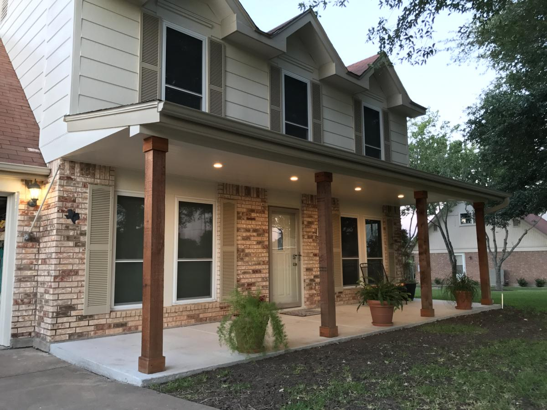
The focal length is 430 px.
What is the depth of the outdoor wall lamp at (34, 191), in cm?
593.4
